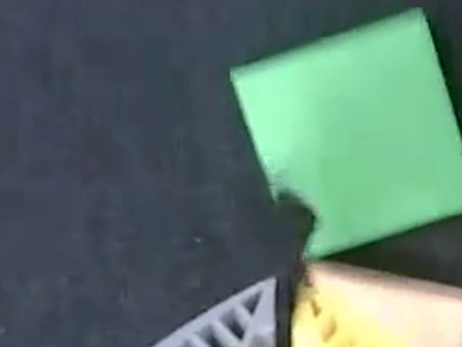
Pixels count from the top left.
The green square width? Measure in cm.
3.4
